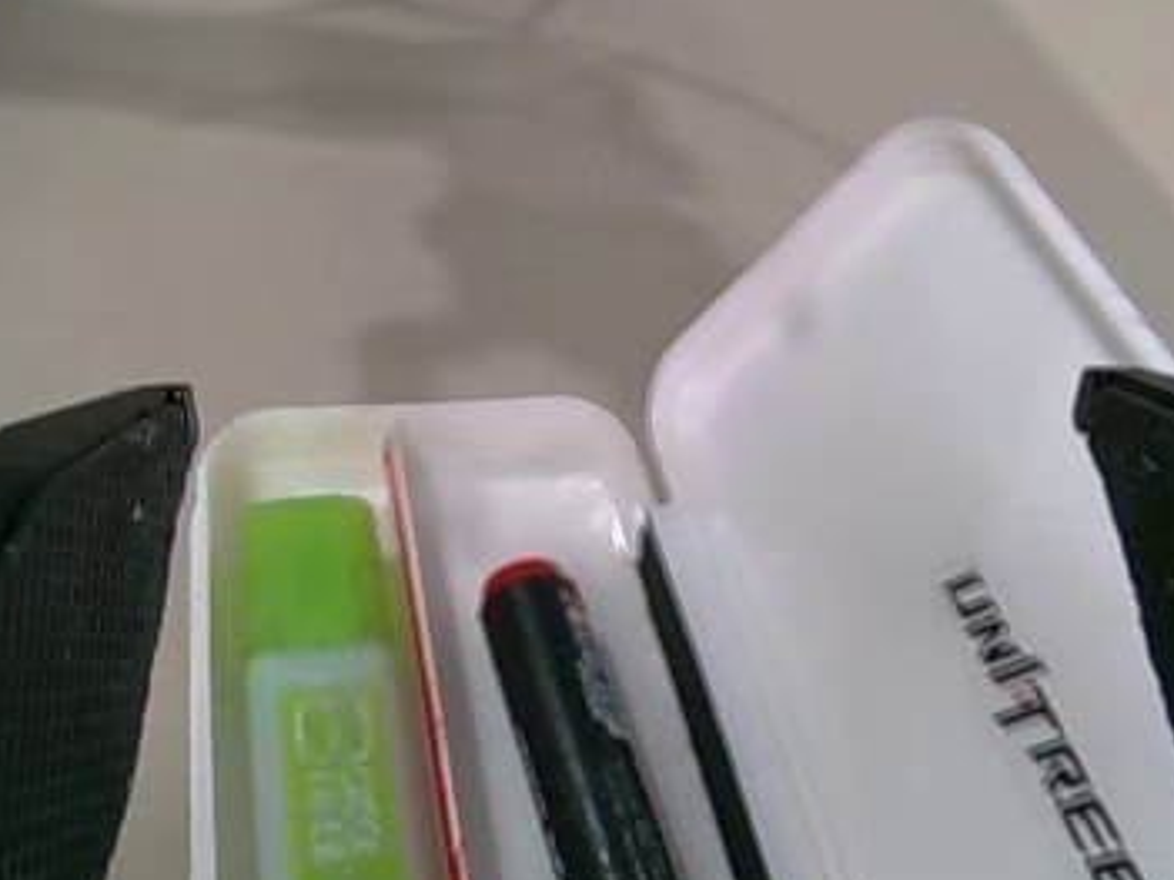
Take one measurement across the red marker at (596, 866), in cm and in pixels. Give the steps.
Actual size ≈ 1.7 cm
Opposite edges: (558, 879), (663, 844)
Size in the image = √((663 - 558)² + (879 - 844)²) = 111 px
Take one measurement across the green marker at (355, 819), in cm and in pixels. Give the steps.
Actual size ≈ 2.5 cm
Opposite edges: (258, 825), (422, 815)
Size in the image = √((422 - 258)² + (825 - 815)²) = 164 px
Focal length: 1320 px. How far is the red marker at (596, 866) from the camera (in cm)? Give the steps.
Distance from the camera = focal length · actual size / size in the image = 1320 · 1.7 / 111 = 20.2 cm
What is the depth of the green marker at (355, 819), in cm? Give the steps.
Distance from the camera = focal length · actual size / size in the image = 1320 · 2.5 / 164 = 20.1 cm
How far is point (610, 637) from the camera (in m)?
0.245
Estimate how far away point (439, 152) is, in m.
0.367
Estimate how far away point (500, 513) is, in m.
0.266
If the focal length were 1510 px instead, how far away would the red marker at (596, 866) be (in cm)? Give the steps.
Distance from the camera = focal length · actual size / size in the image = 1510 · 1.7 / 111 = 23.1 cm
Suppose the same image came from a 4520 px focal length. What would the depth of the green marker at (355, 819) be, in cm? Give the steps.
Distance from the camera = focal length · actual size / size in the image = 4520 · 2.5 / 164 = 68.9 cm
